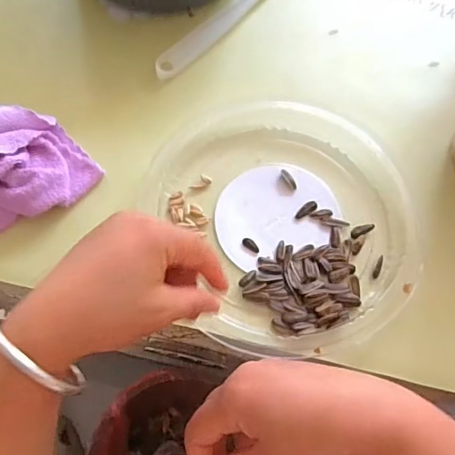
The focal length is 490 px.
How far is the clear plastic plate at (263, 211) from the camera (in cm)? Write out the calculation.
Endpoints: (140, 204), (413, 204)
Actual size: about 23.3 cm
Apparent size = 413 - 140 = 273 px
Distance = focal length * actual size / apparent size = 490 * 23.3 / 273 = 41.8 cm
